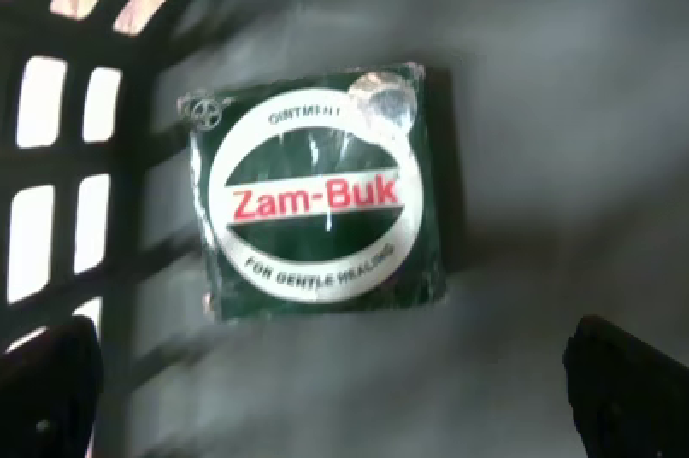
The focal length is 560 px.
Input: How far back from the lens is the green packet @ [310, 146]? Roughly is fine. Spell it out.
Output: Six inches.
